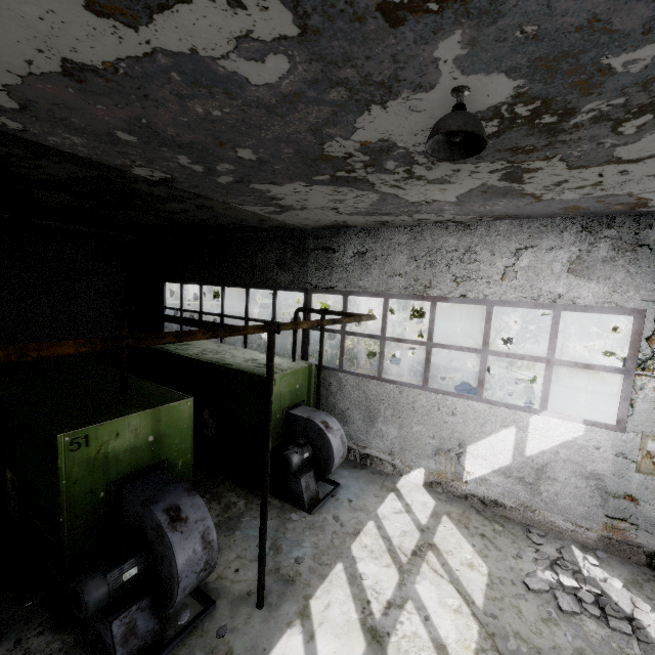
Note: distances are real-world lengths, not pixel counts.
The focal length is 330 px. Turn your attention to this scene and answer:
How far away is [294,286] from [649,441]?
9.26 metres

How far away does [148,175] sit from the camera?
580 centimetres

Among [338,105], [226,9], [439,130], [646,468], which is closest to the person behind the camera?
[226,9]

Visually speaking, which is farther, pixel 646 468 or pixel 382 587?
pixel 646 468

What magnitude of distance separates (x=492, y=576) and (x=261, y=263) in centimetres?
1021

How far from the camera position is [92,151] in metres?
4.85

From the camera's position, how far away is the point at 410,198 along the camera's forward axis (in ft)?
20.3

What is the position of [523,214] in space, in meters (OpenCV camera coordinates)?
(4.09, -2.36, 6.84)

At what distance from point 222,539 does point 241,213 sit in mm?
7437

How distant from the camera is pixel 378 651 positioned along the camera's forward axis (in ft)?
15.4

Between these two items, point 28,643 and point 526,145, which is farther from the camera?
point 28,643

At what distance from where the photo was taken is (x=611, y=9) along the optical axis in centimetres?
200

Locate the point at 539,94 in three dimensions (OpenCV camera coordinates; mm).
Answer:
(1858, -2037, 2865)

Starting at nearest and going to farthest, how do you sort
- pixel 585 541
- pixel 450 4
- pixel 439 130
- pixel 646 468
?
pixel 450 4 < pixel 439 130 < pixel 646 468 < pixel 585 541

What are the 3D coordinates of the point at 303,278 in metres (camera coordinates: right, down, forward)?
(-0.77, -1.56, 10.51)

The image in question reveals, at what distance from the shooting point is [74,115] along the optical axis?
3.76m

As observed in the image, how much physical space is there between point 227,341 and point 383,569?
15571mm

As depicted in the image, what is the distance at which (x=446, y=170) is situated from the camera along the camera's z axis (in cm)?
471

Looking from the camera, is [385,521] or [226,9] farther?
[385,521]

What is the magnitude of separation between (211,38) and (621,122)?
3836mm

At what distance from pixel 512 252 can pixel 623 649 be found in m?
7.01

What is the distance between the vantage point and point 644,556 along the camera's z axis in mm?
6535

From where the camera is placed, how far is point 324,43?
2424mm
